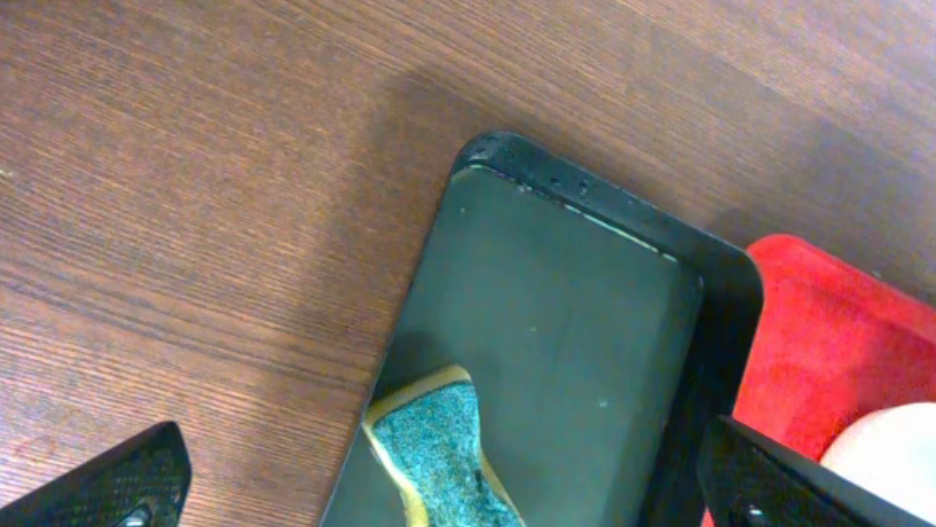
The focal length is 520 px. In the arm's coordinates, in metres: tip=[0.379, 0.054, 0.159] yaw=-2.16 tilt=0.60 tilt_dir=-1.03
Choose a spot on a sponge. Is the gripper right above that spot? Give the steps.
Sponge: at (419, 424)
Spot straight below the gripper: (350, 357)
Gap right in the image ≈ 0.028 m
Gap up in the image ≈ -0.028 m
Image right, in the arm's axes = (cos(yaw), sin(yaw)) = (cos(-2.16), sin(-2.16)) = (-0.556, -0.831)
Image up, in the arm's axes = (-sin(yaw), cos(yaw)) = (0.831, -0.556)
Move = gap right · image right + gap up · image up = 0.028 · (-0.556, -0.831) + (-0.028) · (0.831, -0.556) = (-0.039, -0.008) m
New position = tip + move = (0.379, 0.054) + (-0.039, -0.008) = (0.340, 0.046) m
Distance to move = √((-0.039)² + (-0.008)²) = 0.040 m
Lined up (within 0.02 m)? 0.040 ≥ 0.02, so no
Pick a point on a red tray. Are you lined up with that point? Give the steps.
Red tray: at (854, 355)
Spot straight below the gripper: (350, 357)
Gap right in the image ≈ 0.341 m
Gap up in the image ≈ -0.007 m
Image right, in the arm's axes = (cos(yaw), sin(yaw)) = (cos(-2.16), sin(-2.16)) = (-0.556, -0.831)
Image up, in the arm's axes = (-sin(yaw), cos(yaw)) = (0.831, -0.556)
Move = gap right · image right + gap up · image up = 0.341 · (-0.556, -0.831) + (-0.007) · (0.831, -0.556) = (-0.195, -0.279) m
New position = tip + move = (0.379, 0.054) + (-0.195, -0.279) = (0.184, -0.225) m
Distance to move = √((-0.195)² + (-0.279)²) = 0.340 m
Lined up (within 0.02 m)? 0.340 ≥ 0.02, so no
